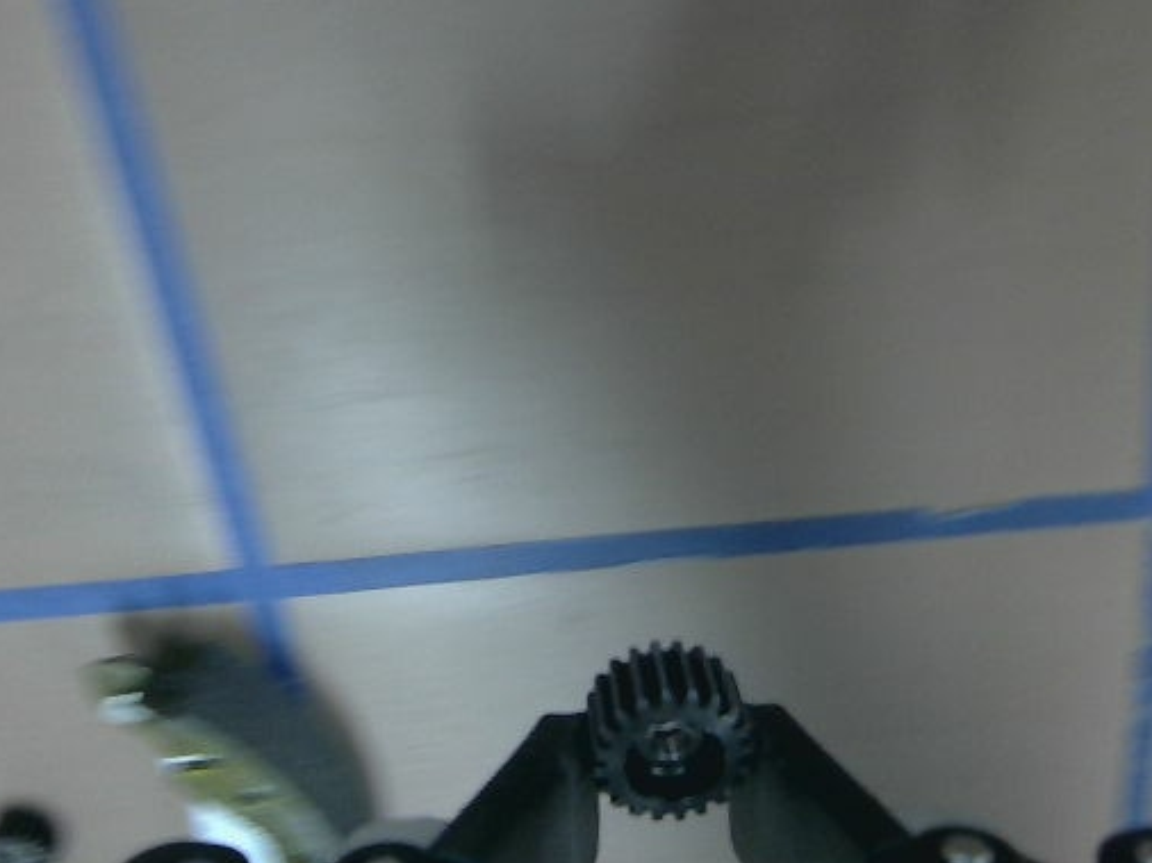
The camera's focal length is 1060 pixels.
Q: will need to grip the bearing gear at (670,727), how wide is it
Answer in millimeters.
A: ~21 mm
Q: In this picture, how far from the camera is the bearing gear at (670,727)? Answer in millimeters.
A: ~139 mm
